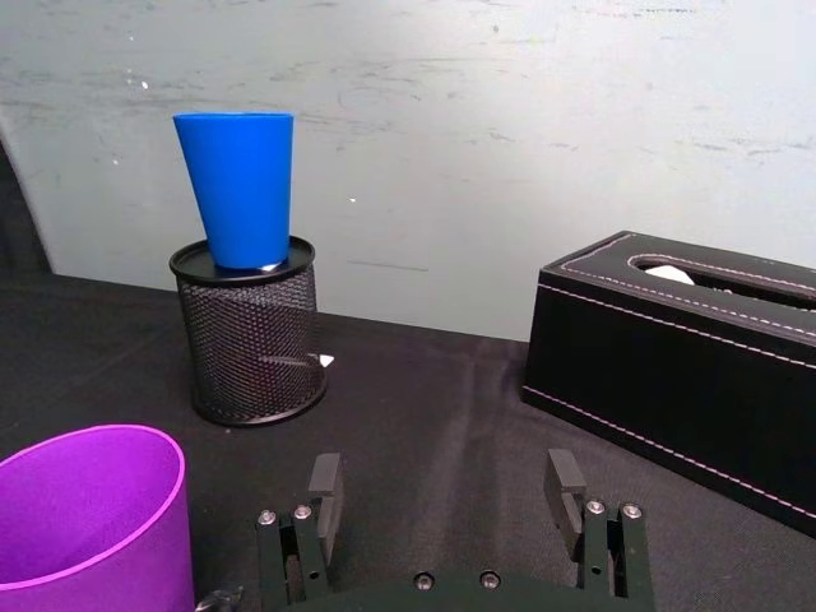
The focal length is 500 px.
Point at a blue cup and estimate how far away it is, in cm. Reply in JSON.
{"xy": [239, 190], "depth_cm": 26.3}
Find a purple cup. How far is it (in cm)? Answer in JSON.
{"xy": [89, 522], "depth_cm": 18.2}
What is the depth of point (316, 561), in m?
0.12
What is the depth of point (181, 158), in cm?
75.6
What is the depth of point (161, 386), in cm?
34.5
